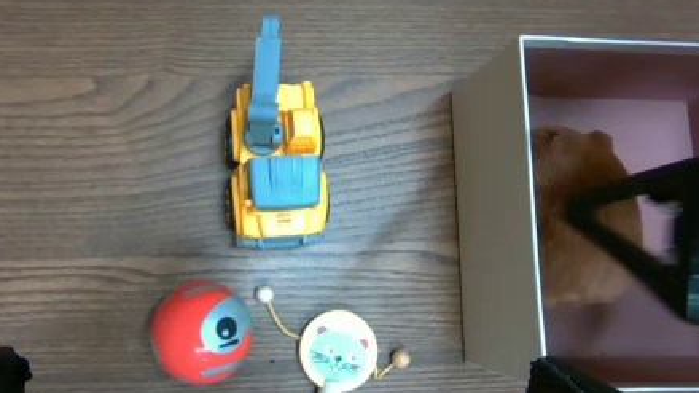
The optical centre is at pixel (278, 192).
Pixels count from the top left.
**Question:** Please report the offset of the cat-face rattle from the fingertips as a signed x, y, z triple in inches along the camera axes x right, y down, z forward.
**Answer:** (1.5, 2.8, 9.2)

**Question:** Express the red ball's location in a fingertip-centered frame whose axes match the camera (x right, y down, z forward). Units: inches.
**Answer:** (-1.6, 1.7, 7.1)

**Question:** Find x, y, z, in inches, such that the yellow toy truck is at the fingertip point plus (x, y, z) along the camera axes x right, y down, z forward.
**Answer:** (0.0, -1.9, 7.4)

